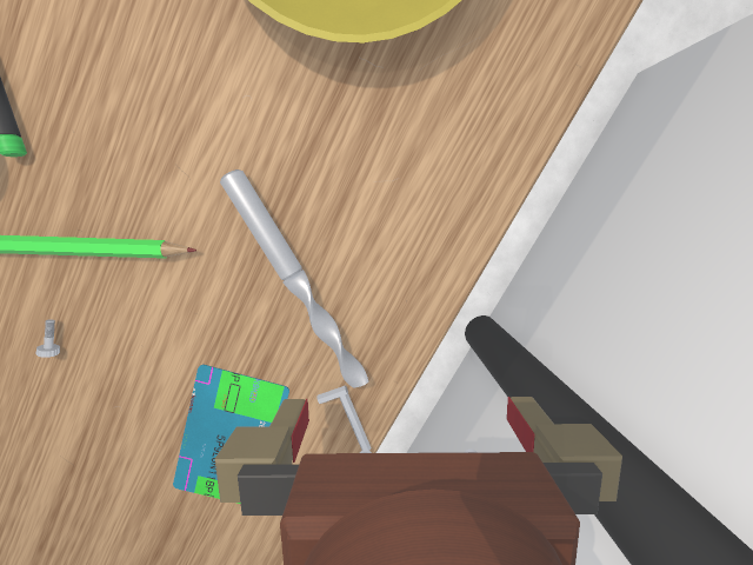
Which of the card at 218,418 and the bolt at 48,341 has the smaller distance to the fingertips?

Of the two candidates, the card at 218,418 and the bolt at 48,341, the one nearest the TCP is the card.

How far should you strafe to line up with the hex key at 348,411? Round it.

The left/right displacement of the hex key at 348,411 relative to the tool tip is 3 cm left.

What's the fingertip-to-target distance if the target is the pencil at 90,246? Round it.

Right now, the pencil at 90,246 is 18 cm from the gripper tips.

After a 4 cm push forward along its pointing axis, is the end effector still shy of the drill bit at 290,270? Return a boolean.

False

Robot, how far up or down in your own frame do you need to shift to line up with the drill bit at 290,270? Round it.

For the arm to point straight at the drill bit at 290,270, its up/down shift in the gripper's own frame is 6 cm up.

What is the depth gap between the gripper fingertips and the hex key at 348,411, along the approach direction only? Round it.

In the pointing direction, the distance still to close between the jaws and the hex key at 348,411 is 3 cm.

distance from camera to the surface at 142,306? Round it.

The camera is separated from the surface at 142,306 by 19 cm.

